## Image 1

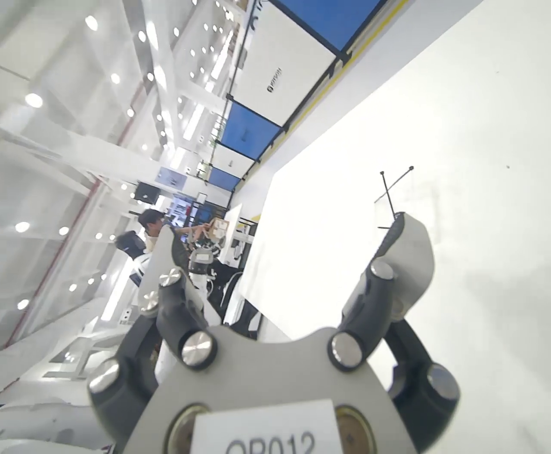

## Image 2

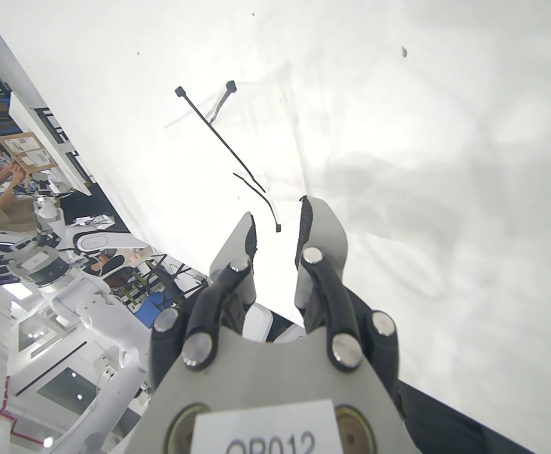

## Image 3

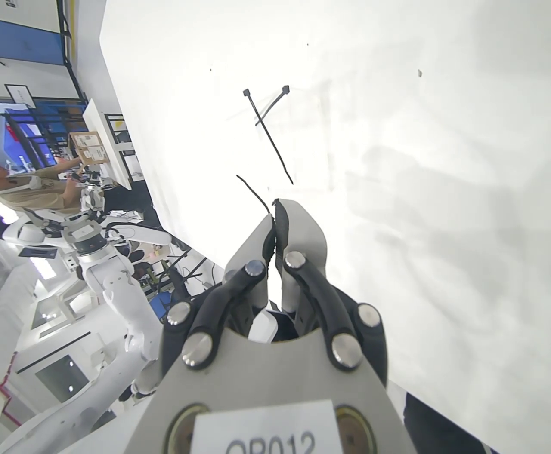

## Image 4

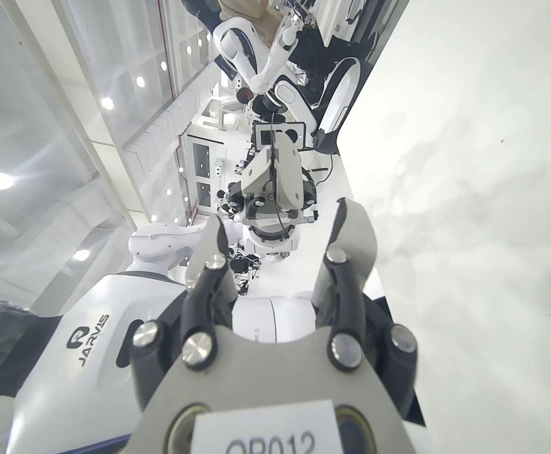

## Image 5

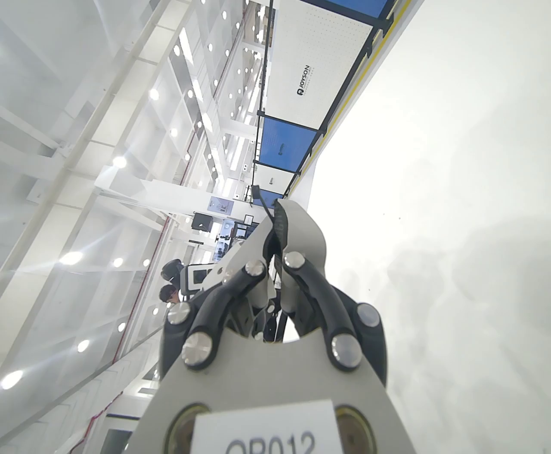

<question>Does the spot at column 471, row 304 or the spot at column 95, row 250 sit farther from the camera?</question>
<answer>In this photo, of the spot at column 471, row 304 and the spot at column 95, row 250, the more distant one is the spot at column 95, row 250.</answer>
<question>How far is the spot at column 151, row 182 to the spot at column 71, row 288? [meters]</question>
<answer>The spot at column 151, row 182 and the spot at column 71, row 288 sit about 2.99 metres from each other.</answer>
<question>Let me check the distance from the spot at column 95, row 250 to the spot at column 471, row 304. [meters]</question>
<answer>A string stretched from the spot at column 95, row 250 to the spot at column 471, row 304 would measure 6.63 metres.</answer>
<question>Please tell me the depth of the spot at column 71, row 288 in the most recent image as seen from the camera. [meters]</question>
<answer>Seen from the camera, the spot at column 71, row 288 in the most recent image lies at a depth of 4.32 metres.</answer>
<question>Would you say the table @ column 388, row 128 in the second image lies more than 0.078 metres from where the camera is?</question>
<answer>yes</answer>
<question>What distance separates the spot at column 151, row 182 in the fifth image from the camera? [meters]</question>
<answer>The distance from the camera to the spot at column 151, row 182 in the fifth image is 5.05 metres.</answer>
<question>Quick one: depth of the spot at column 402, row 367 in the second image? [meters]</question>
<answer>The spot at column 402, row 367 in the second image has a depth from the camera of 0.20 metres.</answer>
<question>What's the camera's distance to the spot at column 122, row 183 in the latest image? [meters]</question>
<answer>Judging by eye, the spot at column 122, row 183 in the latest image is 4.53 metres from the camera.</answer>
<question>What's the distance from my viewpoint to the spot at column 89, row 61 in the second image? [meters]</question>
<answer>The camera is separated from the spot at column 89, row 61 in the second image by 0.26 metres.</answer>
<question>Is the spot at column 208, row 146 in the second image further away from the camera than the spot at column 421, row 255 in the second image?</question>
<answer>yes</answer>
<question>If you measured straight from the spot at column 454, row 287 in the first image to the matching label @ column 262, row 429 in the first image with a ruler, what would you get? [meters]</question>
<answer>A straight line from the spot at column 454, row 287 in the first image to the matching label @ column 262, row 429 in the first image would be 0.25 metres long.</answer>
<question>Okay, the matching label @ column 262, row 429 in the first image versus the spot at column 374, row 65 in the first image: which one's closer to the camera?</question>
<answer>Measured from the camera, the closer of the matching label @ column 262, row 429 in the first image and the spot at column 374, row 65 in the first image is the matching label @ column 262, row 429 in the first image.</answer>
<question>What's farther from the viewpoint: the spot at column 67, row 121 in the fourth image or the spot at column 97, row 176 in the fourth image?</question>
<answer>Between the spot at column 67, row 121 in the fourth image and the spot at column 97, row 176 in the fourth image, the one lying at greater depth is the spot at column 97, row 176 in the fourth image.</answer>
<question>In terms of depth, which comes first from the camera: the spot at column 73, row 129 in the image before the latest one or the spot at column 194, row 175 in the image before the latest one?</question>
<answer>Comparing the spot at column 73, row 129 in the image before the latest one and the spot at column 194, row 175 in the image before the latest one, the smaller distance from the camera belongs to the spot at column 73, row 129 in the image before the latest one.</answer>
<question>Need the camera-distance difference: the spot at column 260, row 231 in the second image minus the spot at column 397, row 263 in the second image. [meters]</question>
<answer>How much farther the spot at column 260, row 231 in the second image is than the spot at column 397, row 263 in the second image from the camera: 0.08 metres.</answer>
